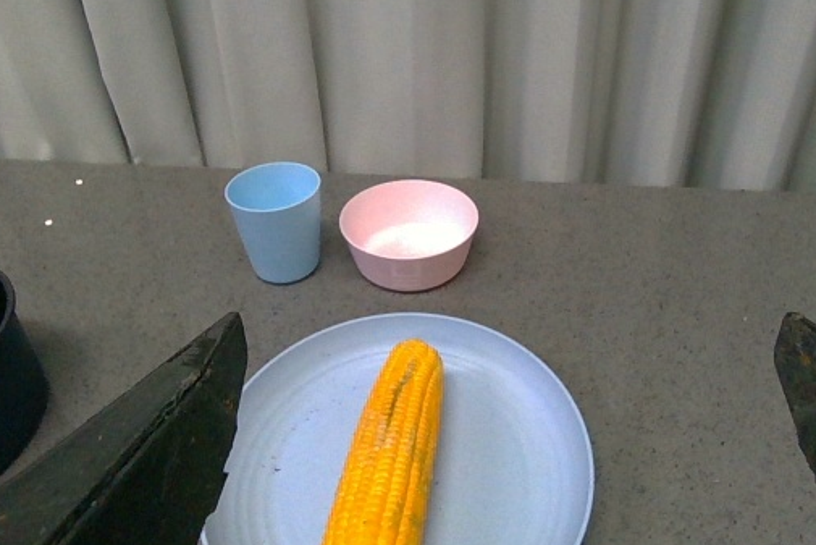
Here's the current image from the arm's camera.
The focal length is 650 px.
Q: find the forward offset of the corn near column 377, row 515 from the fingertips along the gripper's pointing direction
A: around 4.5 inches
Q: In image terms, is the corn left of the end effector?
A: yep
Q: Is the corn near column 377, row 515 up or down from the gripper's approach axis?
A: down
